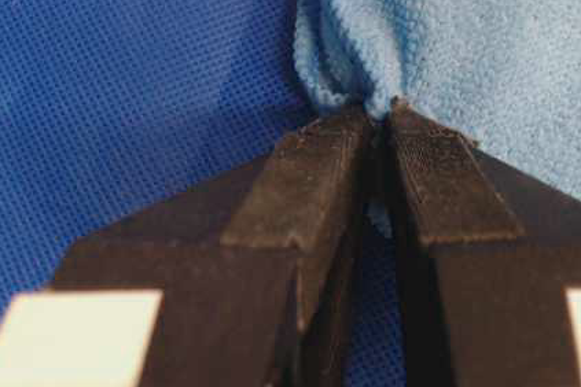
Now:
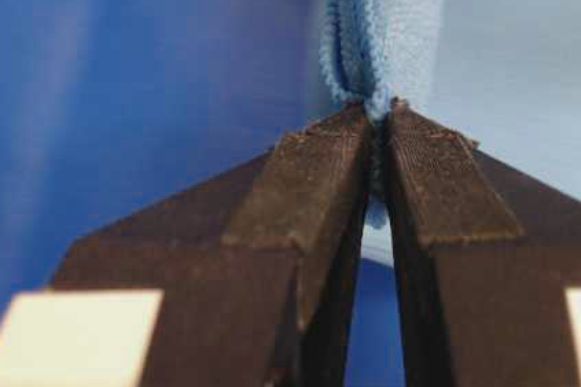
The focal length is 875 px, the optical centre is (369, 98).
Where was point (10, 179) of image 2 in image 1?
[134, 160]
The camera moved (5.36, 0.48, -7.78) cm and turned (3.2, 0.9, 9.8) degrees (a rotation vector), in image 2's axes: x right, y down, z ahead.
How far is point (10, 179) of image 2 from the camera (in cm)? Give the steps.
Same point in image 1: (134, 160)
Lens distortion: small
Corrected for the turn = (134, 160) rotated by (-3.2, -0.9, -9.8) degrees = (136, 250)
Shift in x = 136 - 10 = 126 px
Pixels from centre = 136 - 369 = -233 px
Depth = (focal length · move right - pixels from centre · move ahead) / shift = (875 · 5.36 - (-233) · (-7.78)) / 126 = (4690 - 1812.74) / 126 = 2877.26 / 126 = 22.8 cm
